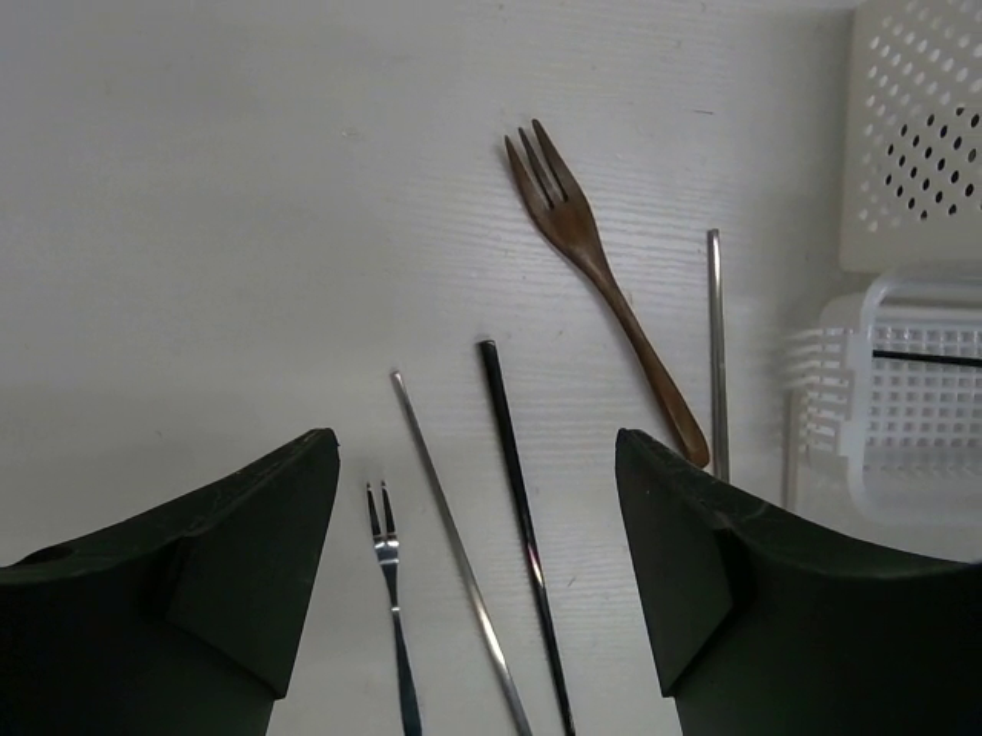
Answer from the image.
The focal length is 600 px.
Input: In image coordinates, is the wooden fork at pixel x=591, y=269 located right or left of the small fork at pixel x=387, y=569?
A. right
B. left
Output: A
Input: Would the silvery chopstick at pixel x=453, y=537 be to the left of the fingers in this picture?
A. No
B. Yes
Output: B
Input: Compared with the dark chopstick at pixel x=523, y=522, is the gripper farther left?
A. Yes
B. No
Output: A
